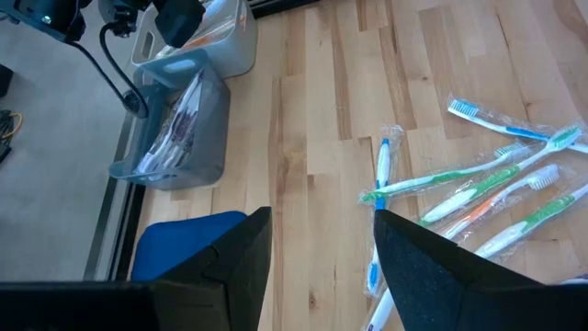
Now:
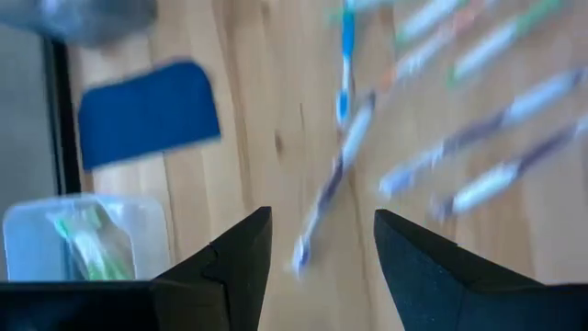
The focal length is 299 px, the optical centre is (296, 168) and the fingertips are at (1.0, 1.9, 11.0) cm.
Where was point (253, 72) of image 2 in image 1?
[295, 231]
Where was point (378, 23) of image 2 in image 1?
[405, 205]
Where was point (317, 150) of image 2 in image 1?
[347, 310]
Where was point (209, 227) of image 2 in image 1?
out of view
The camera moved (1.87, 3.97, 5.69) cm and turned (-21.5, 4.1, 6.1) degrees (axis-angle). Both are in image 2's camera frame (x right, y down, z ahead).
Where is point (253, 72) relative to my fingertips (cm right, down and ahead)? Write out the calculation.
Match in image 1: (295, 231)
Lens distortion: small
Corrected for the turn = (295, 231) rotated by (21.5, -4.1, -6.1) degrees = (274, 119)
Shift in y = 119 - 72 = 47 px
Pixels from centre = 119 - 168 = -49 px
Depth = (focal length * move down - pixels from centre * move ahead) / shift = (299 * 3.97 - (-49) * 5.69) / 47 = (1187.03 - (-278.81)) / 47 = 1465.84 / 47 = 31.2 cm
Right of the camera = (x - centre x) * depth / focal length = (253 - 296) * 31.2 / 299 = -4.5 cm
Down from the camera = (y - centre y) * depth / focal length = (72 - 168) * 31.2 / 299 = -10.0 cm
Offset = (right, down, depth) - fingertips = (-4.5, -10.0, 31.2) - (1.0, 1.9, 11.0) = (-5.5, -11.9, 20.2) cm
Between the fingers? no
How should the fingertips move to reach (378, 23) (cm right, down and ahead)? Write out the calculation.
Match in image 1: (405, 205)
Lens distortion: small
Corrected for the turn = (405, 205) rotated by (21.5, -4.1, -6.1) degrees = (381, 81)
Shift in y = 81 - 23 = 58 px
Pixels from centre = 81 - 168 = -87 px
Depth = (focal length * move down - pixels from centre * move ahead) / shift = (299 * 3.97 - (-87) * 5.69) / 58 = (1187.03 - (-495.03)) / 58 = 1682.06 / 58 = 29.0 cm
Right of the camera ~ 8.1 cm
Down from the camera ~ -14.2 cm
Offset = (right, down, depth) - fingertips = (8.1, -14.2, 29.0) - (1.0, 1.9, 11.0) = (7.1, -16.1, 18.0) cm
Between the fingers? no
